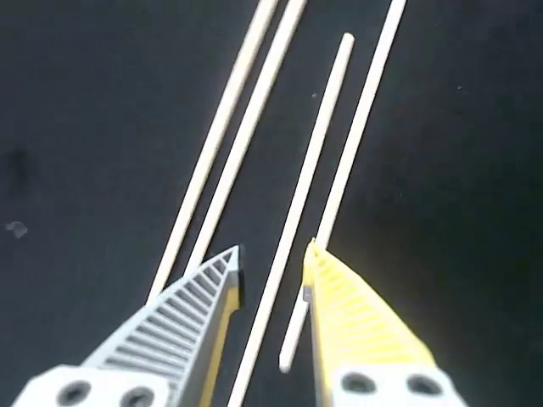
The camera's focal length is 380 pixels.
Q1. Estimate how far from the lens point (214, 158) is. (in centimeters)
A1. About 19.5cm from the camera.

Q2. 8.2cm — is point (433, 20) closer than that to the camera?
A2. No.

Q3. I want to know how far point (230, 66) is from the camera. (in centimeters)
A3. Maybe 19.3cm.

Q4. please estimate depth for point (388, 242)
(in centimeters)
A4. Depth: 18.3cm.

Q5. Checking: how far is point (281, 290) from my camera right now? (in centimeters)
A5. About 19.0cm.

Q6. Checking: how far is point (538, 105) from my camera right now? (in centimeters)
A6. Approximately 17.0cm.

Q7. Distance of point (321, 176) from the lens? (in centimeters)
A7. It's roughly 18.5cm from the lens.

